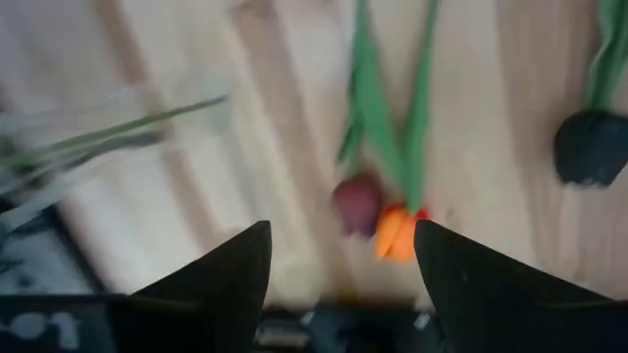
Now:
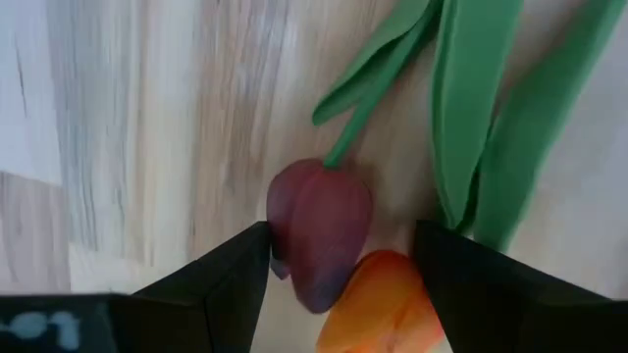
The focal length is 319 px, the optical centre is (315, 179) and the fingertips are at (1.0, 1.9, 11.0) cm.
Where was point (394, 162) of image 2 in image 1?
[379, 163]
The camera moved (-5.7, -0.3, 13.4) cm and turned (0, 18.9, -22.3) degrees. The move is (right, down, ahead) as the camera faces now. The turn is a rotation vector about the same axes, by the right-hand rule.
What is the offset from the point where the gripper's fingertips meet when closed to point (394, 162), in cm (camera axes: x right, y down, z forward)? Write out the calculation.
In image 1: (379, 163)
Lens distortion: small
Corrected for the turn = (379, 163) rotated by (0, -18.9, 22.3) degrees = (277, 168)
Disparity in x = 277 - 394 = -117 px
Pixels from centre = 277 - 315 = -38 px
Depth = (focal length * move right - pixels from centre * move ahead) / disparity = (319 * (-5.7) - (-38) * 13.4) / (-117) = (-1818.3 - (-509.2)) / (-117) = -1309.1 / (-117) = 11.2 cm
Right of the camera = (x - centre x) * depth / focal length = (394 - 315) * 11.2 / 319 = 2.8 cm
Down from the camera = (y - centre y) * depth / focal length = (162 - 179) * 11.2 / 319 = -0.6 cm
From the fingertips = (right, down, depth) - fingertips = (2.8, -0.6, 11.2) - (1.0, 1.9, 11.0) = (1.8, -2.5, 0.2) cm
Would closing now pinch that exact spot? no
